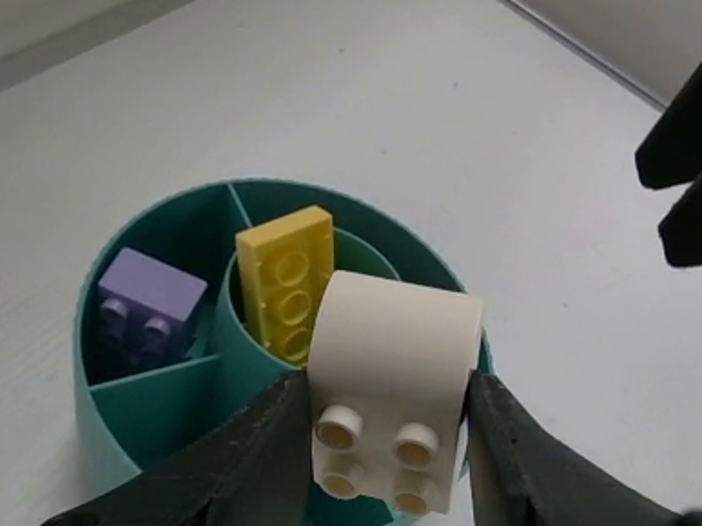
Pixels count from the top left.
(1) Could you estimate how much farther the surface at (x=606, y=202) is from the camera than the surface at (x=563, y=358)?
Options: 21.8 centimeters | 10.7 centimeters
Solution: 10.7 centimeters
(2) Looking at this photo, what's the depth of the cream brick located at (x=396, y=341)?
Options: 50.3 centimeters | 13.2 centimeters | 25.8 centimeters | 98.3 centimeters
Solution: 13.2 centimeters
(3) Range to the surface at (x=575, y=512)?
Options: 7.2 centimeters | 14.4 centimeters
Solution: 7.2 centimeters
